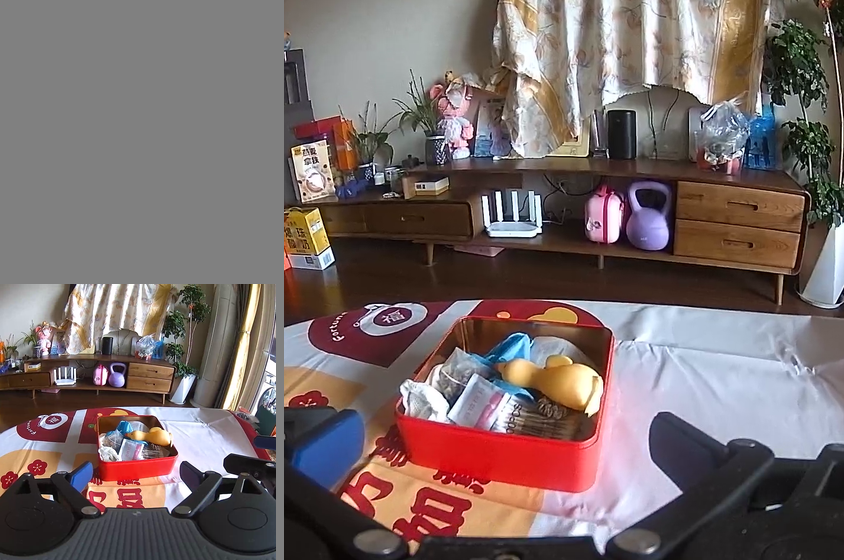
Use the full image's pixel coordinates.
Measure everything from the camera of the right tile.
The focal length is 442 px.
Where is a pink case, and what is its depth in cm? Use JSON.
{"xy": [604, 217], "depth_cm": 167.8}
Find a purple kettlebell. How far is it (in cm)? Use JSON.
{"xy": [649, 223], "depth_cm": 160.6}
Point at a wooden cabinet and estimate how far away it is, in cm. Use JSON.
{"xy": [738, 217], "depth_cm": 144.1}
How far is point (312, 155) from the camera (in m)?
2.094
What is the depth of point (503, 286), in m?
1.844
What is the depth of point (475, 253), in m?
2.146
